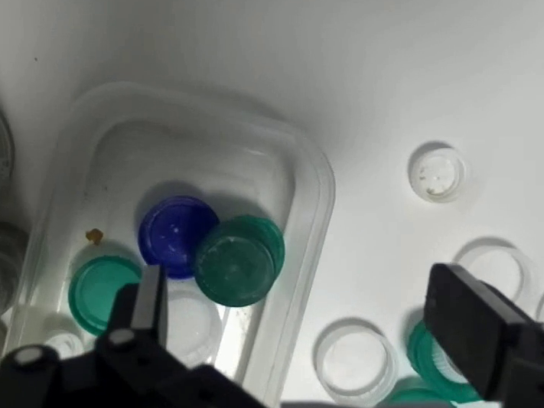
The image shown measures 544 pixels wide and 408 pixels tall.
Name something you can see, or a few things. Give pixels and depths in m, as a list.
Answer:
- pale cap (193, 323): 0.258 m
- bowl (189, 144): 0.258 m

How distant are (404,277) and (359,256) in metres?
0.026

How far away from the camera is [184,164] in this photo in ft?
0.846

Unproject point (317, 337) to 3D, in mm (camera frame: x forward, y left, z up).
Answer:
(274, -23, -69)

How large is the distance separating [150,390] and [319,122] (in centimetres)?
19.6

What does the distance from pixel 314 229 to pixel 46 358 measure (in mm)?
182

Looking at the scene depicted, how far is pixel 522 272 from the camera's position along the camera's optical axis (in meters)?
0.292

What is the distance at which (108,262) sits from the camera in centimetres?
24.4

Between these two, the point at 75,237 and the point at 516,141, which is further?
the point at 516,141

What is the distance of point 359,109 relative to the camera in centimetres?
27.2

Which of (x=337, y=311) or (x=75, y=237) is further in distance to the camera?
(x=337, y=311)

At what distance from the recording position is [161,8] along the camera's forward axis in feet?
0.829

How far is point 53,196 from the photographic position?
0.246 m

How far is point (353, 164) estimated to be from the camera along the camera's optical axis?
0.273 m

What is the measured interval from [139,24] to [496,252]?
21.4 cm

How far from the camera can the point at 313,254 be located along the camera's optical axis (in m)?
0.272

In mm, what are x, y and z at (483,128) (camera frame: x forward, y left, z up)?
(284, -105, 38)

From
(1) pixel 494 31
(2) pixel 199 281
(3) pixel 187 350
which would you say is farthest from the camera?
(1) pixel 494 31
